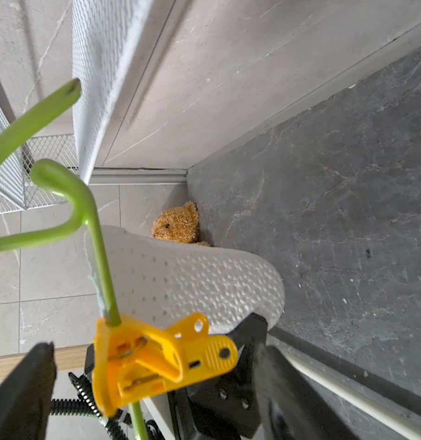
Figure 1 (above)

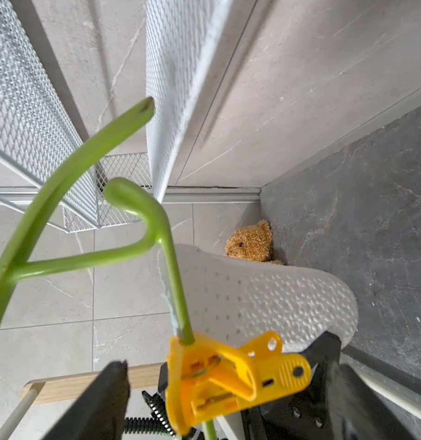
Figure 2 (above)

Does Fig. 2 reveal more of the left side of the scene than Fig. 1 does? yes
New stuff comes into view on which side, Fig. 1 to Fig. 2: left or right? left
